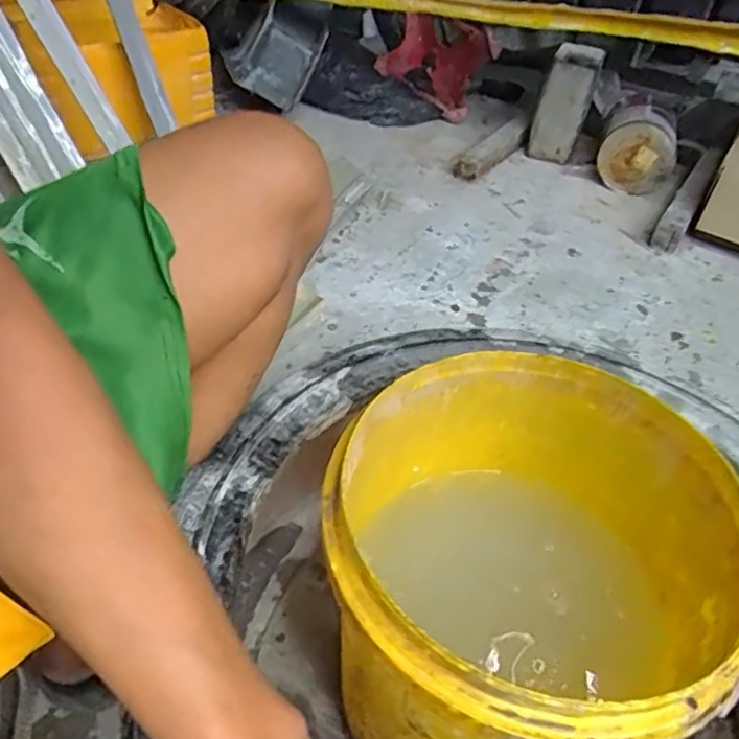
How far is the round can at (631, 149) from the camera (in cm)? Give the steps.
Endpoints: (635, 104), (635, 194)
Physical size ≈ 21.0 cm
Apparent size = 194 - 104 = 90 px
Focal length ≈ 640 px
Distance = focal length * physical size / apparent size = 640 * 21.0 / 90 = 149.3 cm
